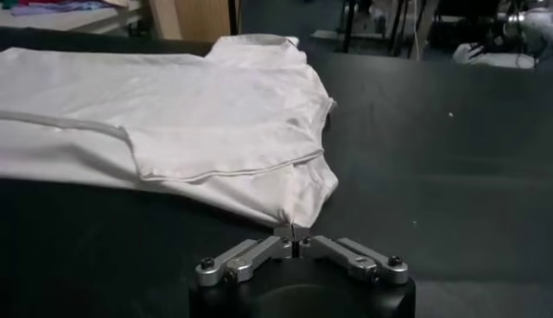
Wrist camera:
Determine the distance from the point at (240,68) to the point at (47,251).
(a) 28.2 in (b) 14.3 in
b
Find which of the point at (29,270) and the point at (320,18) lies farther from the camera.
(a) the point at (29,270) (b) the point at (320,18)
b
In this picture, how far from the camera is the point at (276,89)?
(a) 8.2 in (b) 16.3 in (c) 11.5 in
b
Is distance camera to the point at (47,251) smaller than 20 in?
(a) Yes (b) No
a
